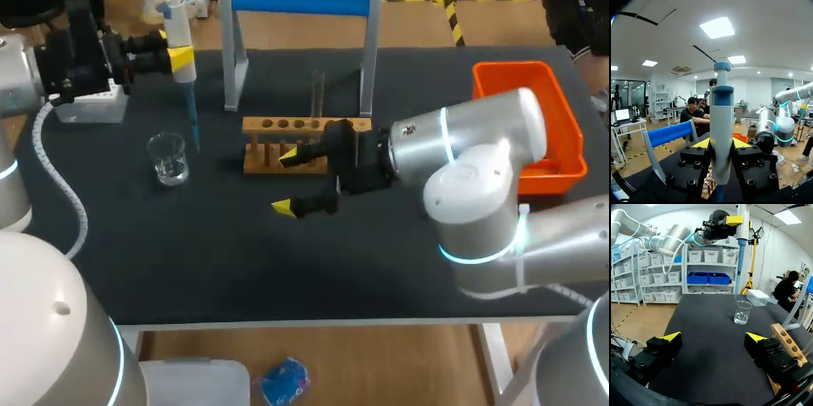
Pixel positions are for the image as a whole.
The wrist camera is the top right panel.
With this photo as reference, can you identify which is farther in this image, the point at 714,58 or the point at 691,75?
the point at 691,75

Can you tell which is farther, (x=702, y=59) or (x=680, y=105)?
(x=680, y=105)

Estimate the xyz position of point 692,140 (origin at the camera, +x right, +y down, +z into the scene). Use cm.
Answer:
(-38.4, 75.4, 158.7)

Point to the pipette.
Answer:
(720,122)

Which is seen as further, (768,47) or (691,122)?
(768,47)

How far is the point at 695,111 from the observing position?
5.621ft

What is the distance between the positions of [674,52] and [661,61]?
898 mm

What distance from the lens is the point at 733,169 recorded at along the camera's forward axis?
15.29 inches

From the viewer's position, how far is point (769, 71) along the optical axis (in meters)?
3.567

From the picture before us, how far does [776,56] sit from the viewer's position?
2.139 metres

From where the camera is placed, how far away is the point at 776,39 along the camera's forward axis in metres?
1.339

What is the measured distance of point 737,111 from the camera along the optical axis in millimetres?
3905

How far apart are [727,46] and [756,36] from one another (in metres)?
0.903

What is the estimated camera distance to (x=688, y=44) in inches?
80.26

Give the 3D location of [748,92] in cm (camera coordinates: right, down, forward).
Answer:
(218.7, -53.3, 500.9)

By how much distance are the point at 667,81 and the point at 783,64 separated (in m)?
5.879

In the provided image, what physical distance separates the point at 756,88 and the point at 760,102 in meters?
0.848

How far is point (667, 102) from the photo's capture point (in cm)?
480.2
